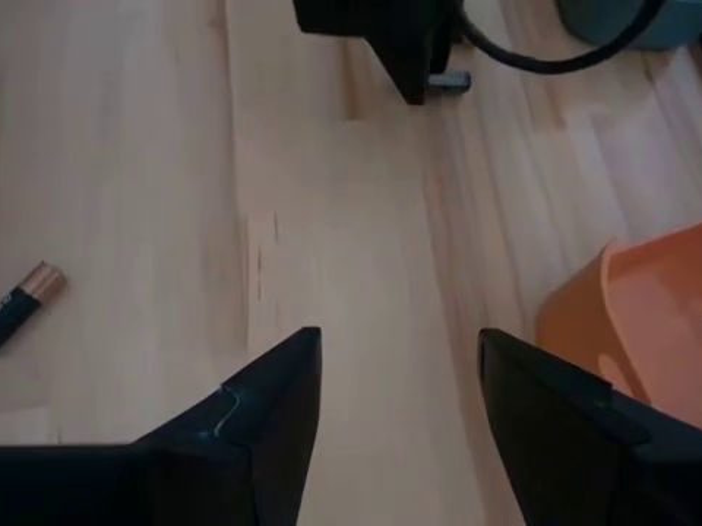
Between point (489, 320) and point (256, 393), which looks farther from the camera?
point (489, 320)

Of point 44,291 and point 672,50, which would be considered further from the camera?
point 672,50

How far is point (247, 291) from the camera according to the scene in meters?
0.256

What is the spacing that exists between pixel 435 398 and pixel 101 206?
0.682ft

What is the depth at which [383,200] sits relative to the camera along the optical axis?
0.289 meters

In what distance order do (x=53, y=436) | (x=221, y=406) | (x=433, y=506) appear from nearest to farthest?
(x=221, y=406) → (x=53, y=436) → (x=433, y=506)

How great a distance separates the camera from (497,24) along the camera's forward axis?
35.8cm

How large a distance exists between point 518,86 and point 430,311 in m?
0.185

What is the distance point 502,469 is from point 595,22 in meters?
0.321

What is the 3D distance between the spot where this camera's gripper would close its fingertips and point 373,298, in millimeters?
159

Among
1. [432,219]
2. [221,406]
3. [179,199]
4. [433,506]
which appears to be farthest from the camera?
[432,219]

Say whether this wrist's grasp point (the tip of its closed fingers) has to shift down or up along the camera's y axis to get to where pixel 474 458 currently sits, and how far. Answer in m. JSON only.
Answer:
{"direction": "down", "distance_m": 0.084}

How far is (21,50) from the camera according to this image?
0.914ft

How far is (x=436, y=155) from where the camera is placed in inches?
12.11

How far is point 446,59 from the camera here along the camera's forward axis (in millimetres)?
317

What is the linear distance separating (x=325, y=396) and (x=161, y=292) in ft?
0.331

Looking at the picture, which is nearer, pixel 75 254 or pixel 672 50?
pixel 75 254

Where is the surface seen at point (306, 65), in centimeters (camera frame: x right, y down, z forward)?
(-2.9, -13.0, 31.3)

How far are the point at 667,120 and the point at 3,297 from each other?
0.448 meters

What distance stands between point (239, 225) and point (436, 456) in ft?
0.537

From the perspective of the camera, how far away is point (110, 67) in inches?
11.24

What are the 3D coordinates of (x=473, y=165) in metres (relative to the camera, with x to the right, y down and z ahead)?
(0.080, -0.063, 0.310)

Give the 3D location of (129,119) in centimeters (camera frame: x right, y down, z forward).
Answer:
(-12.9, -8.4, 27.6)

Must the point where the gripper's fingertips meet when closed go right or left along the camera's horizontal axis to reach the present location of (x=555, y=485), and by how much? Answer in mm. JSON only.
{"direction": "right", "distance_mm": 21}

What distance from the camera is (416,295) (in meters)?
0.273

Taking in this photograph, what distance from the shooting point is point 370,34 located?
8.35 inches

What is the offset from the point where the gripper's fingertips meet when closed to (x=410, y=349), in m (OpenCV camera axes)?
(0.022, 0.029, 0.153)
